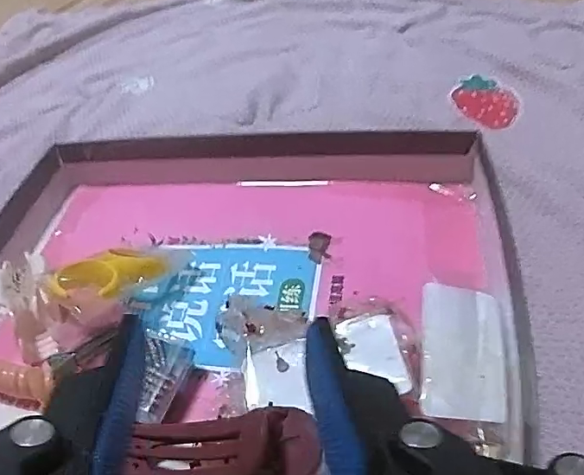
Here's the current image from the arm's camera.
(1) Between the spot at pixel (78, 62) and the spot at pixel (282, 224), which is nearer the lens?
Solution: spot at pixel (282, 224)
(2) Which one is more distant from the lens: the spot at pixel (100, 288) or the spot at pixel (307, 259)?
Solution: spot at pixel (307, 259)
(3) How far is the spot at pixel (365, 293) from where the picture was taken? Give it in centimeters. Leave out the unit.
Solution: 28.1
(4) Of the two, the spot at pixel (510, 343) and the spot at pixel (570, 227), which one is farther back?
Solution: spot at pixel (570, 227)
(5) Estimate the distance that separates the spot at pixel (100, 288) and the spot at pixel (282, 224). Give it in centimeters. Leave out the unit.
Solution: 12.0
